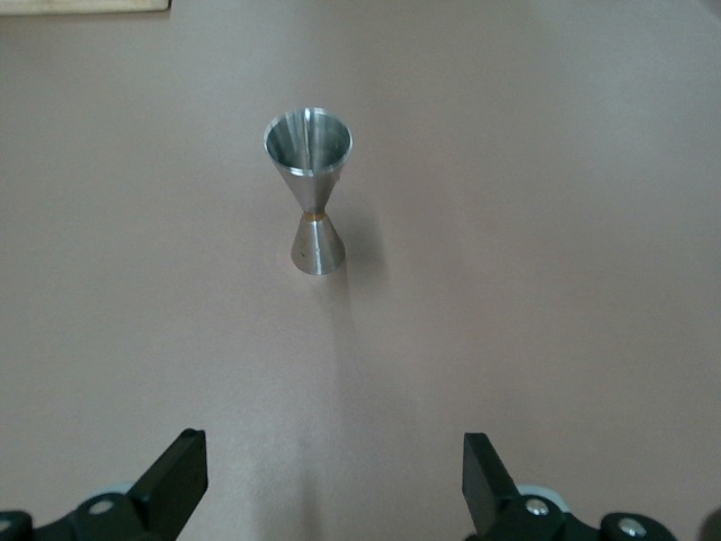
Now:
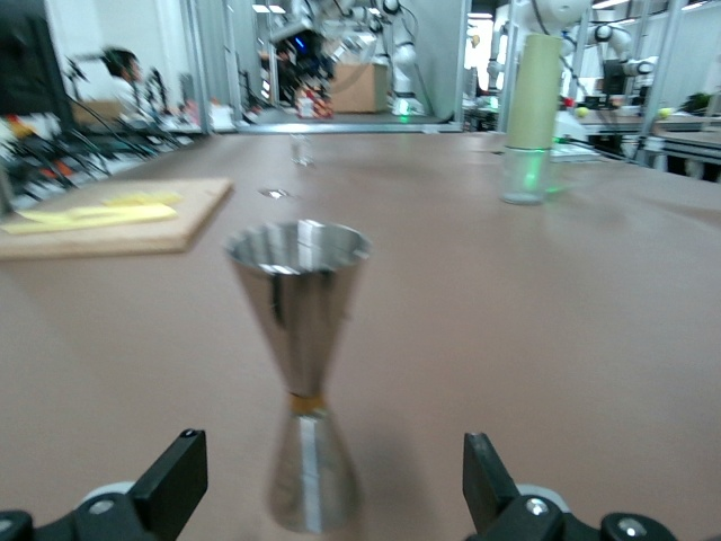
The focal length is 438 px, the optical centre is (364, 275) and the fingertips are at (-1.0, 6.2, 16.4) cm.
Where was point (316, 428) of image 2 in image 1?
[318, 225]
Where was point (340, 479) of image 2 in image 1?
[332, 246]
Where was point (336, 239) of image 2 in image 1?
[331, 126]
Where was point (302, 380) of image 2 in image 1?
[310, 205]
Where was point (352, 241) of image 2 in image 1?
[341, 133]
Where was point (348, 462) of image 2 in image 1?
[337, 237]
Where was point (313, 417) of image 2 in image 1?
[317, 221]
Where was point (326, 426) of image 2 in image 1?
[323, 223]
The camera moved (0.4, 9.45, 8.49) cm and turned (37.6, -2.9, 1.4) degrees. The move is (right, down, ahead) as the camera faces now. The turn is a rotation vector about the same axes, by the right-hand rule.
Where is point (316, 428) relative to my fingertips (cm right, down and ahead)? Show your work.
Same point in image 1: (318, 225)
Lens distortion: small
Corrected for the turn = (318, 225) rotated by (-37.6, 2.9, -1.4) degrees = (338, 540)
Parallax in y = 540 - 428 = 112 px
Pixels from centre = 540 - 275 = 265 px
Depth = (focal length * move down - pixels from centre * move ahead) / parallax = (438 * 9.45 - 265 * 8.49) / 112 = (4139.1 - 2249.85) / 112 = 1889.25 / 112 = 16.9 cm
Right of the camera = (x - centre x) * depth / focal length = (316 - 364) * 16.9 / 438 = -1.9 cm
Down from the camera = (y - centre y) * depth / focal length = (428 - 275) * 16.9 / 438 = 5.9 cm
Offset = (right, down, depth) - fingertips = (-1.9, 5.9, 16.9) - (-1.0, 6.2, 16.4) = (-0.9, -0.3, 0.5) cm
Between the fingers? yes
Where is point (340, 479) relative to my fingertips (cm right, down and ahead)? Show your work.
Same point in image 1: (332, 246)
Lens distortion: small
Corrected for the turn = (332, 246) rotated by (-37.6, 2.9, -1.4) degrees = (354, 569)
Parallax in y = 569 - 479 = 90 px
Pixels from centre = 569 - 275 = 294 px
Depth = (focal length * move down - pixels from centre * move ahead) / parallax = (438 * 9.45 - 294 * 8.49) / 90 = (4139.1 - 2496.06) / 90 = 1643.04 / 90 = 18.3 cm
Right of the camera = (x - centre x) * depth / focal length = (340 - 364) * 18.3 / 438 = -1.0 cm
Down from the camera = (y - centre y) * depth / focal length = (479 - 275) * 18.3 / 438 = 8.5 cm
Offset = (right, down, depth) - fingertips = (-1.0, 8.5, 18.3) - (-1.0, 6.2, 16.4) = (0.0, 2.3, 1.9) cm
Between the fingers? no
